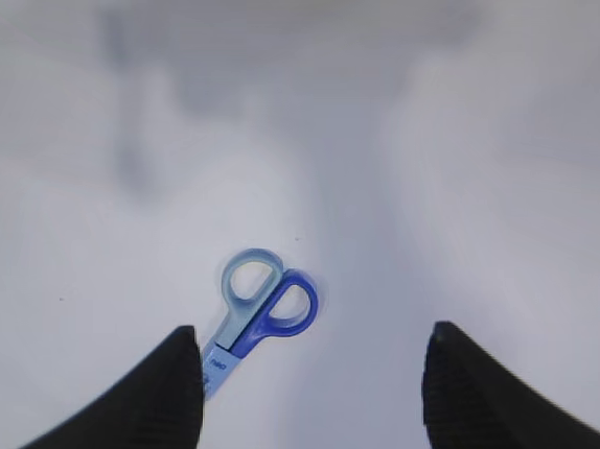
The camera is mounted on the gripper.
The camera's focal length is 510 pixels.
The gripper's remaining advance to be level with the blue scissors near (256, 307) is 5.0 inches.
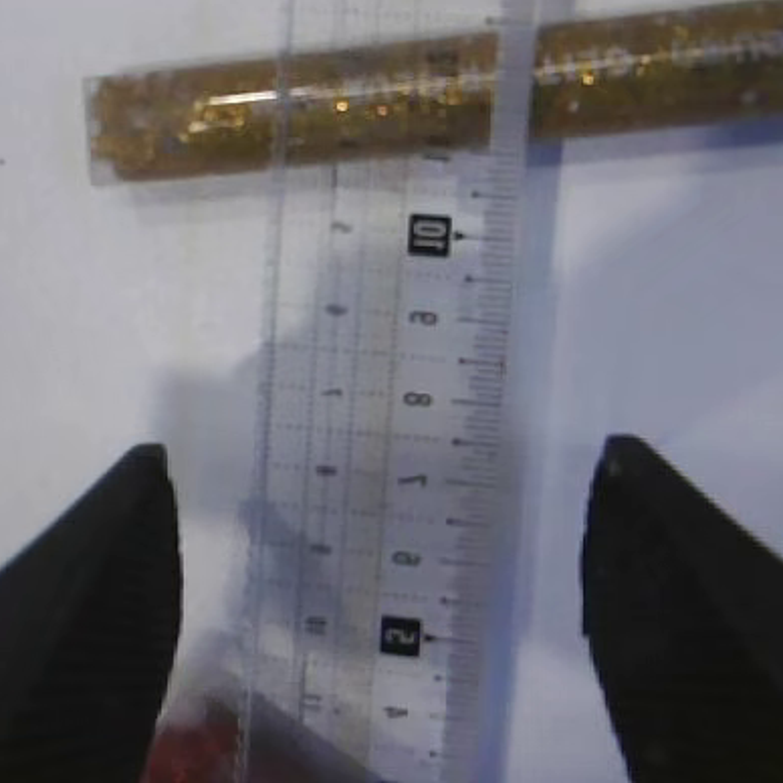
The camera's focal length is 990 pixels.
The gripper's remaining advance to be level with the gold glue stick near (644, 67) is 0.6 inches.
